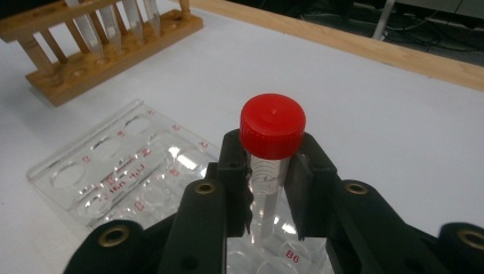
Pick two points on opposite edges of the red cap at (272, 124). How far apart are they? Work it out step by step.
Real size ≈ 1.8 cm
Endpoints: (272, 94), (272, 159)
Size in pixels = 159 − 94 = 65 px
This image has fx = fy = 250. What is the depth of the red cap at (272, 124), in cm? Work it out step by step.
Depth = focal length × real size / size in pixels = 250 × 1.8 / 65 = 6.9 cm
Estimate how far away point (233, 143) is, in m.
0.08
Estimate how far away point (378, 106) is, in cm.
26.5
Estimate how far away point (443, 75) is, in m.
0.33
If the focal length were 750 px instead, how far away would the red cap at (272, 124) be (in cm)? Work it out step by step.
Depth = focal length × real size / size in pixels = 750 × 1.8 / 65 = 20.8 cm
